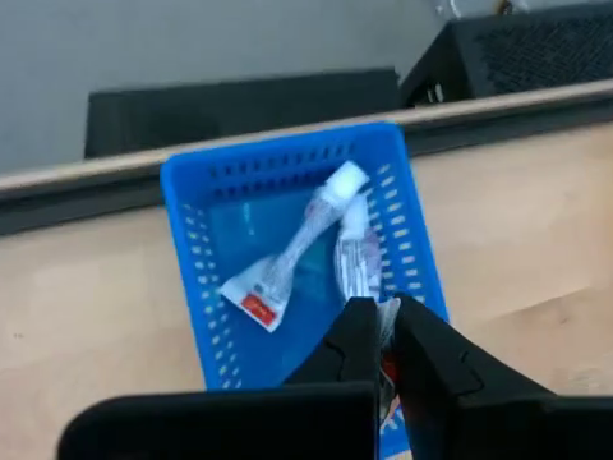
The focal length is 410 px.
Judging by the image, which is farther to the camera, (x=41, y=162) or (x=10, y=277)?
(x=41, y=162)

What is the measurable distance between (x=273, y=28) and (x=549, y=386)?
1135 millimetres

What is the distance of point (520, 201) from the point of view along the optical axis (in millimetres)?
266

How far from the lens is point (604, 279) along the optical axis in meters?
0.268

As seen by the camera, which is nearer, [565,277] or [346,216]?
[346,216]

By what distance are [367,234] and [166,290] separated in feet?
0.370

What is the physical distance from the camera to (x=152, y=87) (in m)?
0.620

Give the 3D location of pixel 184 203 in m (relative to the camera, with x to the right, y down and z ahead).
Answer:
(-0.056, -0.012, 0.198)

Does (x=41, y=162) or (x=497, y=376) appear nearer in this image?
(x=497, y=376)

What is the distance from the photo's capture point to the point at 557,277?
26.3cm

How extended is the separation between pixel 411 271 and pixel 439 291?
0.018 meters

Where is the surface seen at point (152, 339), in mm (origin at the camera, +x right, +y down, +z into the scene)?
(-81, 58, 228)

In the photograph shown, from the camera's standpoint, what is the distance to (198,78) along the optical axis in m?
1.106

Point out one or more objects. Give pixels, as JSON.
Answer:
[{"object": "blue tray", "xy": [197, 210]}]

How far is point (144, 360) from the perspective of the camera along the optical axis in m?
0.226

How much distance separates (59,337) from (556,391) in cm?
29.6

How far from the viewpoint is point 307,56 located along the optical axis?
3.778 feet

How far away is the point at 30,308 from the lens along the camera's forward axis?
0.223 meters
